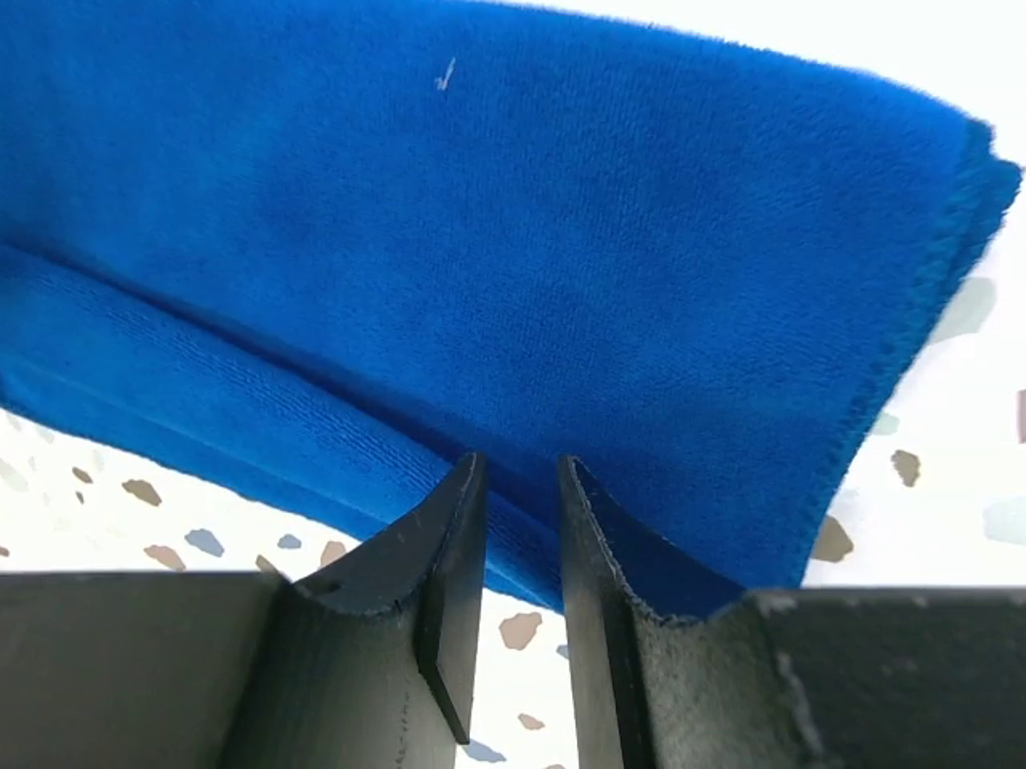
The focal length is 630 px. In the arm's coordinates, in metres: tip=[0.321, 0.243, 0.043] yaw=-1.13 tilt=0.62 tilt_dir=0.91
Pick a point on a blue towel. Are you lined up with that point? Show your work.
Blue towel: at (332, 247)
Going straight down, the gripper lands at: (542, 439)
Offset right in the picture: about -0.058 m
Offset up in the picture: about 0.048 m
Picture right, in the arm's axes = (cos(yaw), sin(yaw)) = (cos(-1.13), sin(-1.13)) = (0.427, -0.904)
Picture up, in the arm's axes = (-sin(yaw), cos(yaw)) = (0.904, 0.427)
Move = offset right * picture right + offset up * picture up = -0.058 * (0.427, -0.904) + 0.048 * (0.904, 0.427) = (0.019, 0.073) m
Goal = tip + move = (0.321, 0.243) + (0.019, 0.073) = (0.340, 0.316) m
Distance to move = sqrt(0.019^2 + 0.073^2) = 0.075 m
Lined up (within 0.02 m)? 0.075 >= 0.02, so no
